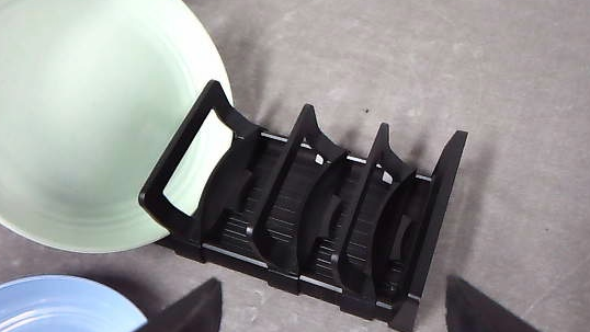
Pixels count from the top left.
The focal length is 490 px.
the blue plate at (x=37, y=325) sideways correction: 0.205 m left
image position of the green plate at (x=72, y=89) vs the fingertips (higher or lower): higher
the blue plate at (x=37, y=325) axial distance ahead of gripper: 0.179 m
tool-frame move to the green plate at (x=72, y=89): 0.178 m left; 0.004 m up; 0.234 m forward
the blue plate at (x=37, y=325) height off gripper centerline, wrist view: 0.150 m down
